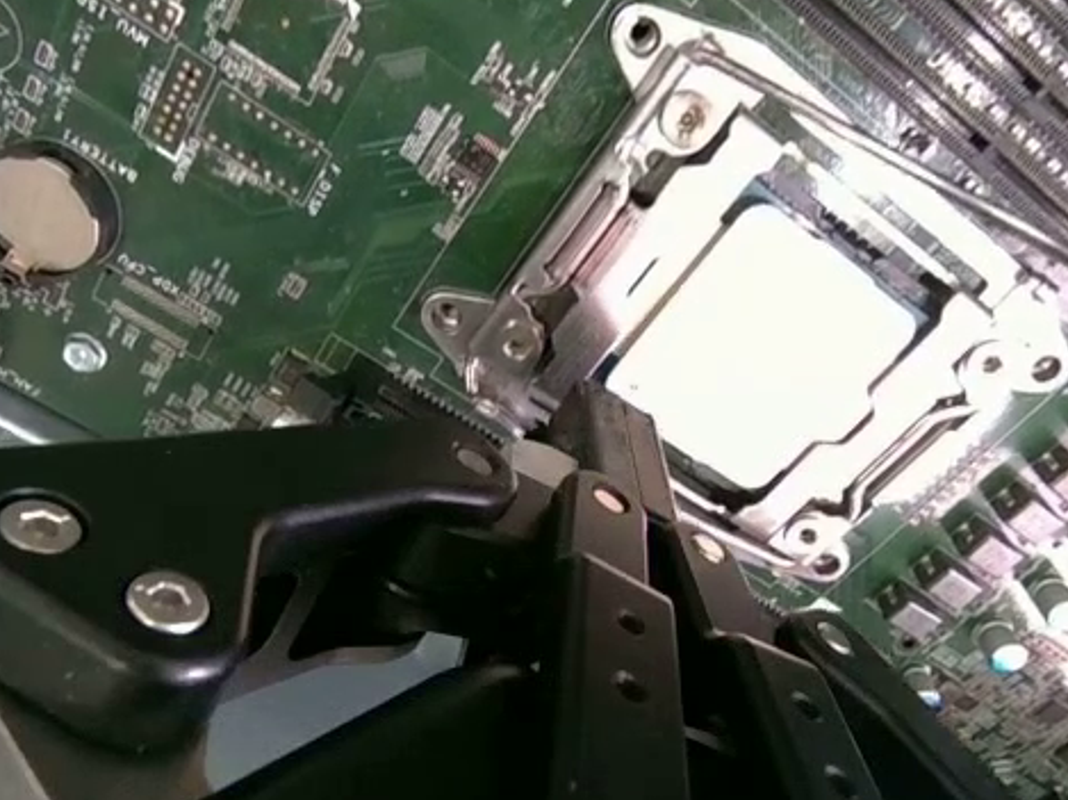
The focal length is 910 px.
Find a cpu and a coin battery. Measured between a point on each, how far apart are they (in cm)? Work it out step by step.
Cpu: at (761, 340), depth: about 15.5 cm
Coin battery: at (42, 210), depth: about 14.9 cm
Offset across the image: about 12.3 cm
Depth offset = 15.5 - 14.9 = 0.6 cm
Distance = sqrt(offset across the image^2 + depth offset^2) = sqrt(12.3^2 + 0.6^2) = 12.3 cm
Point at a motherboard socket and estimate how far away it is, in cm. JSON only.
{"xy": [656, 128], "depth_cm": 13.9}
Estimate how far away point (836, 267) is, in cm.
14.7
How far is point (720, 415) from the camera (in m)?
0.163
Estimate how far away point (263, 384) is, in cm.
17.2
